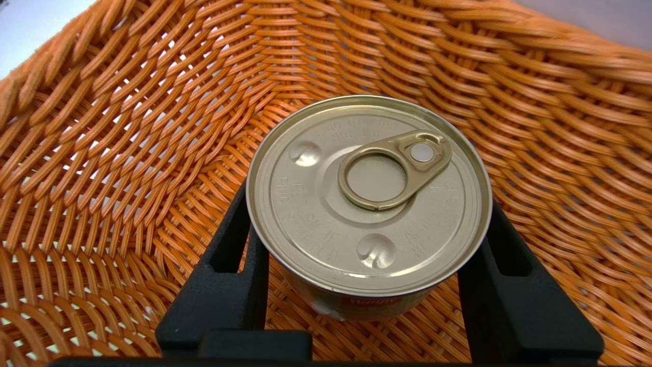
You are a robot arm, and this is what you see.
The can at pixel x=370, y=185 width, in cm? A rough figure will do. 7 cm
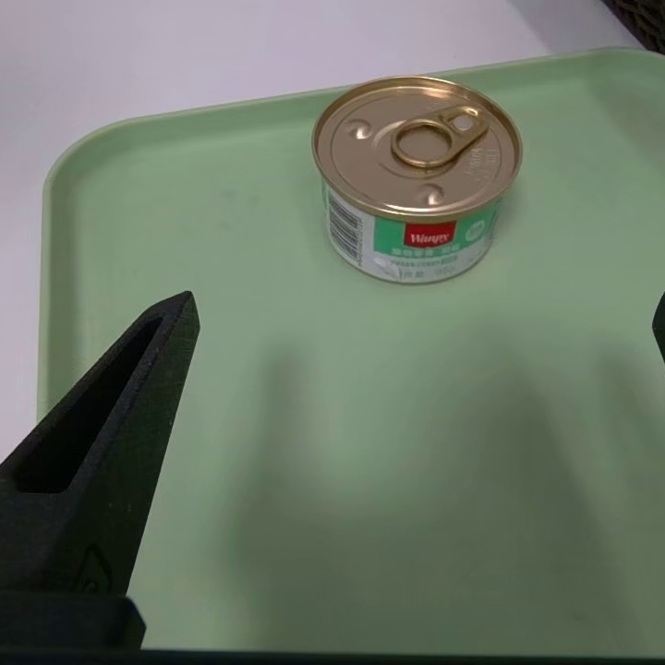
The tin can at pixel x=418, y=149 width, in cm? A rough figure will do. 6 cm
